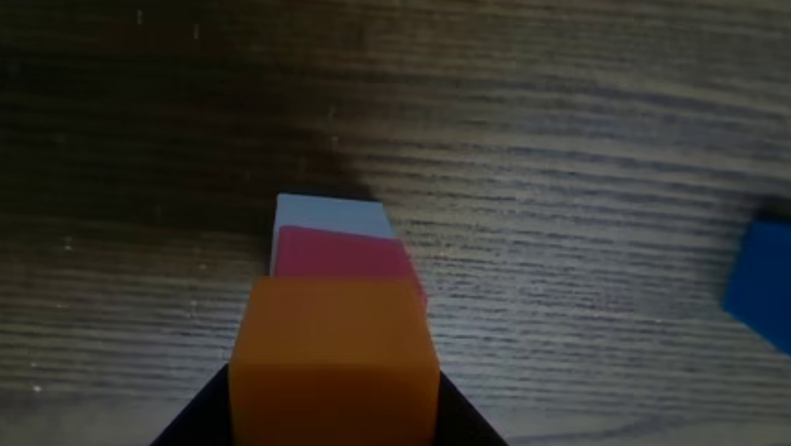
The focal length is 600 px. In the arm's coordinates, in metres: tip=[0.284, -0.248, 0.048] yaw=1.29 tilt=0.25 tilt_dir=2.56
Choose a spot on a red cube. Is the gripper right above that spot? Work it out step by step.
Red cube: pixel (342, 258)
Where the gripper would land: (328, 401)
Error right in the picture: about 0.004 m
Error up in the picture: about 0.017 m
Picture right, in the arm's axes = (cos(yaw), sin(yaw)) = (cos(1.29), sin(1.29)) = (0.277, 0.961)
Picture up, in the arm's axes = (-sin(yaw), cos(yaw)) = (-0.961, 0.277)
Move = error right * picture right + error up * picture up = 0.004 * (0.277, 0.961) + 0.017 * (-0.961, 0.277) = (-0.015, 0.009) m
Target = tip + move = (0.284, -0.248) + (-0.015, 0.009) = (0.269, -0.239) m
Length of the move = sqrt((-0.015)^2 + 0.009^2) = 0.017 m
Lined up (within 0.02 m)? 0.017 < 0.02, so yes
